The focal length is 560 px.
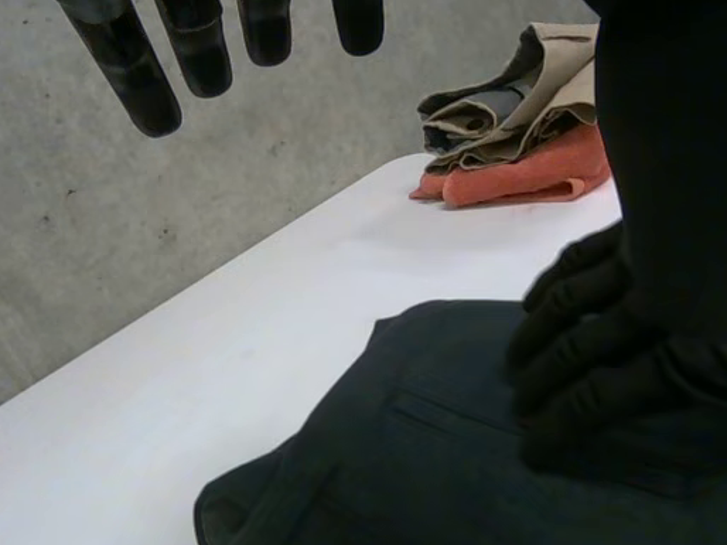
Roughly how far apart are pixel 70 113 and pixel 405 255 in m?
0.408

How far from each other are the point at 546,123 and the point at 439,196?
172 mm

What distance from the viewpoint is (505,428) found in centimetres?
24.2

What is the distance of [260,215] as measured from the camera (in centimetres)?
80.2

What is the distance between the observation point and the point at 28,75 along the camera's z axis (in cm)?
58.9

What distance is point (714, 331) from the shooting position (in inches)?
6.49

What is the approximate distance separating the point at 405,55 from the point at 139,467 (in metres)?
0.823

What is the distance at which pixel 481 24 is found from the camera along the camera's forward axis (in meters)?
1.133

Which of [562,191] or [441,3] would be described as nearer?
[562,191]

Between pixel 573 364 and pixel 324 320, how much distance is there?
31.0 centimetres

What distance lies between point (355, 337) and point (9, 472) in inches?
11.81

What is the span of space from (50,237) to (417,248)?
40.5 cm

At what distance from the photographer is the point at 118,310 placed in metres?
0.674

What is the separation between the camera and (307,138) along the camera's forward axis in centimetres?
84.8

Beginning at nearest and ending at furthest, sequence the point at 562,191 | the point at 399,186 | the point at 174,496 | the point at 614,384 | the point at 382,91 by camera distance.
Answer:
1. the point at 614,384
2. the point at 174,496
3. the point at 562,191
4. the point at 399,186
5. the point at 382,91

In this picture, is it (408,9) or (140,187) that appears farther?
(408,9)

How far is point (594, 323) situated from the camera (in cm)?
20.5

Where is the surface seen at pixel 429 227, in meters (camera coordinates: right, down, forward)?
(0.073, -0.050, 0.612)

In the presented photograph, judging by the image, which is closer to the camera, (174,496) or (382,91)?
(174,496)

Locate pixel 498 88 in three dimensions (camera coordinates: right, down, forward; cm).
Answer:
(14.3, -19.5, 58.0)

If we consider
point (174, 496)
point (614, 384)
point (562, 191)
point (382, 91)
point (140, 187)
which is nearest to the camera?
point (614, 384)

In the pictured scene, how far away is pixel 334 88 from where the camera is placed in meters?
0.879

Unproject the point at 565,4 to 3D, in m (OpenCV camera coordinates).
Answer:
(0.511, -0.678, 1.372)
